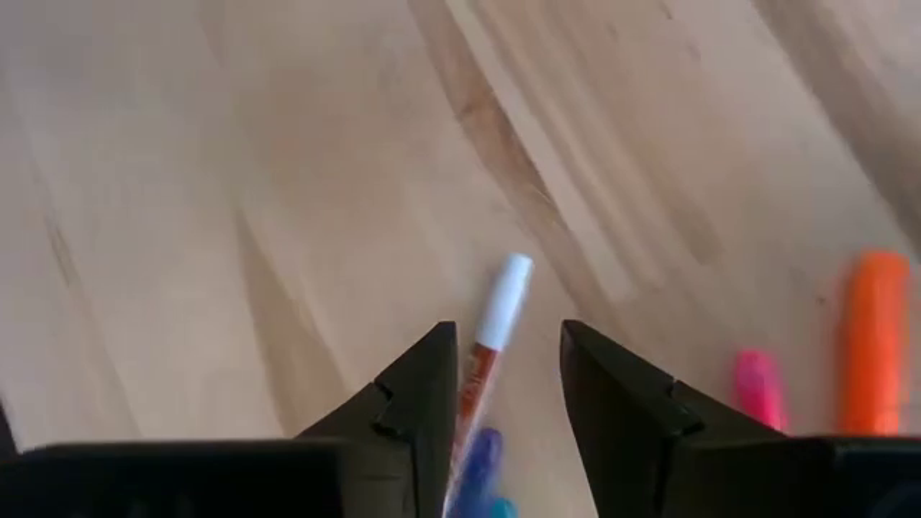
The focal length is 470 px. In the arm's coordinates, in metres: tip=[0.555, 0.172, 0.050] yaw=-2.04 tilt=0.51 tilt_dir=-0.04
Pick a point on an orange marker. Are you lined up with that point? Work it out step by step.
Orange marker: pixel (874, 324)
Spot straight below the gripper: (532, 327)
Offset right in the picture ≈ 0.100 m
Offset up in the picture ≈ 0.002 m
Picture right, in the arm's axes = (cos(yaw), sin(yaw)) = (cos(-2.04), sin(-2.04)) = (-0.452, -0.892)
Picture up, in the arm's axes = (-sin(yaw), cos(yaw)) = (0.892, -0.452)
Move = offset right × picture right + offset up × picture up = 0.100 × (-0.452, -0.892) + 0.002 × (0.892, -0.452) = (-0.043, -0.090) m
Target = tip + move = (0.555, 0.172) + (-0.043, -0.090) = (0.512, 0.082) m
Length of the move = √((-0.043)² + (-0.090)²) = 0.100 m
Lined up (within 0.02 m)? 0.100 ≥ 0.02, so no
